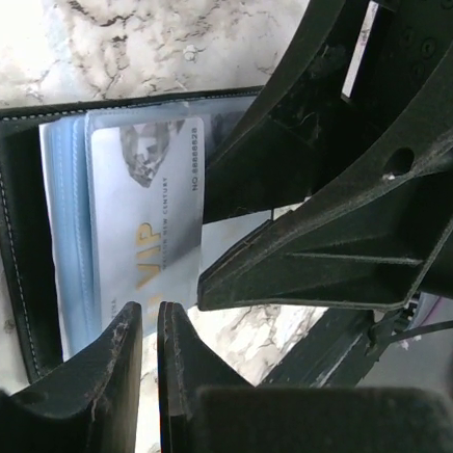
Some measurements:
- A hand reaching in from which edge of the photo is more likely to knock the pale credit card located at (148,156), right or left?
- Left
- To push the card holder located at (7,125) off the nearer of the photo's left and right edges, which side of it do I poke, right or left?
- Right
